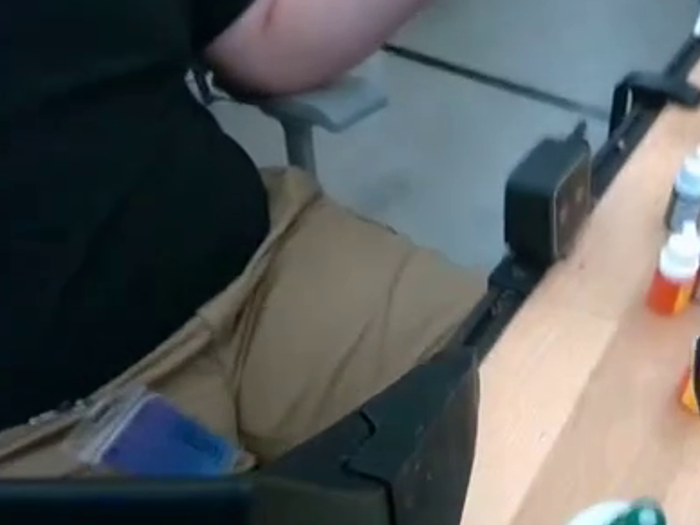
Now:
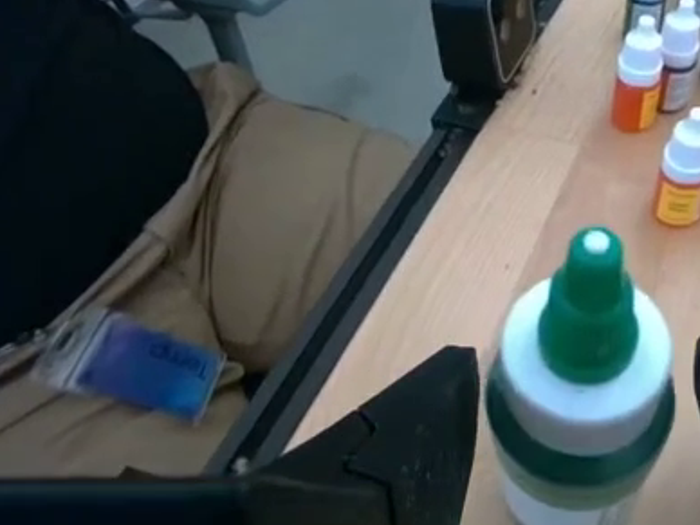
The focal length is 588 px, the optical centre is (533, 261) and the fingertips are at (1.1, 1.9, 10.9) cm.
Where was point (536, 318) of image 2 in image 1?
out of view
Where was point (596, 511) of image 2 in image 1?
out of view
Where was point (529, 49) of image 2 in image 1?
[581, 225]
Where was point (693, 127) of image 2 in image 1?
out of view
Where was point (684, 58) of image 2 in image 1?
out of view
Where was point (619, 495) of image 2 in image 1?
out of view
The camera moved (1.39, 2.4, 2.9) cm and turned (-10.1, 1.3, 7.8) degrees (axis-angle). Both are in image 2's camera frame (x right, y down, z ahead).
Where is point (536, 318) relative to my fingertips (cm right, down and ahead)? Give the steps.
Match in image 1: out of view, so can't triangulate
Depth by eye ≈ 9.1 cm
Right of the camera = (x - centre x) × depth / focal length = (536 - 533) × 9.1 / 588 = 0.0 cm
Down from the camera = (y - centre y) × depth / focal length = (318 - 261) × 9.1 / 588 = 0.9 cm
Offset = (right, down, depth) - fingertips = (0.0, 0.9, 9.1) - (1.1, 1.9, 10.9) = (-1.1, -1.0, -1.8) cm
Between the fingers? maybe
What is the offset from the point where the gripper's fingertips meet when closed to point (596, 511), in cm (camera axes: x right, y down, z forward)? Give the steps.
Match in image 1: out of view, so can't triangulate
Depth by eye ≈ 11.2 cm
Right of the camera = (x - centre x) × depth / focal length = (596 - 533) × 11.2 / 588 = 1.2 cm
Down from the camera = (y - centre y) × depth / focal length = (511 - 261) × 11.2 / 588 = 4.8 cm
Offset = (right, down, depth) - fingertips = (1.2, 4.8, 11.2) - (1.1, 1.9, 10.9) = (0.1, 2.9, 0.3) cm
Between the fingers? no
